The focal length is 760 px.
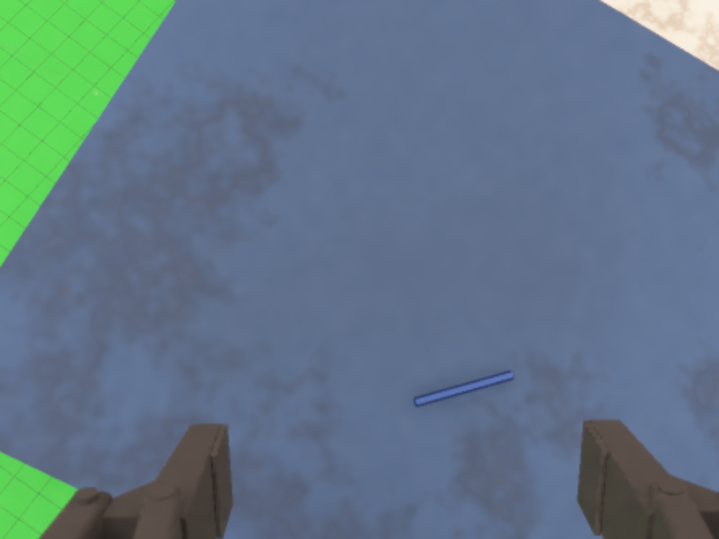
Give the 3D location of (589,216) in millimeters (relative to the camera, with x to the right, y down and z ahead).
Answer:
(84, -19, 278)

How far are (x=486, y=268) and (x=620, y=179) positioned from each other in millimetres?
67

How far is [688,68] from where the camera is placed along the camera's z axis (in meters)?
0.305

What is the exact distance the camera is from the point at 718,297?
0.924 feet

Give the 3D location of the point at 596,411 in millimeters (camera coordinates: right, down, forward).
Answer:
(81, 49, 259)

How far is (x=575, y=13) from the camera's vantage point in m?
0.299

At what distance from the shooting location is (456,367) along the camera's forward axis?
0.826 ft

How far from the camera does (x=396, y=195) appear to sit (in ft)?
0.861

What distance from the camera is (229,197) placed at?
0.249 metres

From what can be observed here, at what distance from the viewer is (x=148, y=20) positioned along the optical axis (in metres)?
0.259

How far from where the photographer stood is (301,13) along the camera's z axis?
27.2 centimetres

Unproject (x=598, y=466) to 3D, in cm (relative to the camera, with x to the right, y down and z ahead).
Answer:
(5.4, 4.5, 17.2)

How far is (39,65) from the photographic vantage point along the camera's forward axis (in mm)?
247
